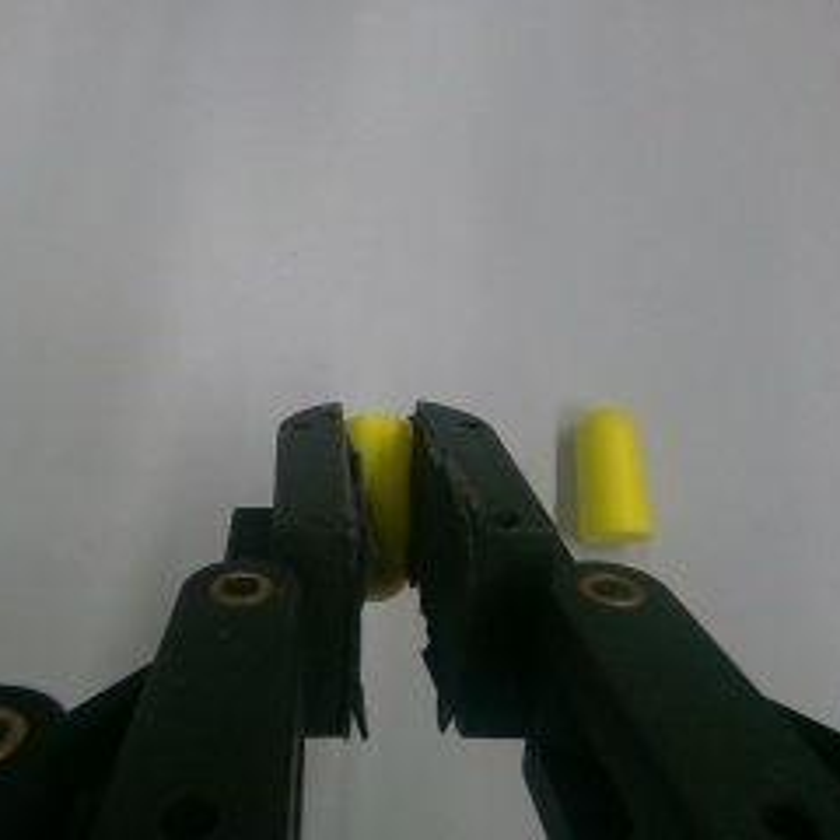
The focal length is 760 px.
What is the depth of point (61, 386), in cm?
14.5
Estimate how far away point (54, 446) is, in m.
0.142
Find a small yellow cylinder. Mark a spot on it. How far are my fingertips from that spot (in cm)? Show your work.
Where the fingertips would meet: at (376, 470), depth ≈ 11.4 cm
Small yellow cylinder: at (376, 477), depth ≈ 9.5 cm
Ahead = object depth − fingertip depth = 9.5 − 11.4 = -1.9 cm
Right of the fingertips ≈ -0.2 cm
Down from the fingertips ≈ 0.0 cm
Distance = √(ahead² + right² + down²) = √((-1.9)² + (-0.2)² + 0.0²) = 1.9 cm
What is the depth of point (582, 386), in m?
0.152
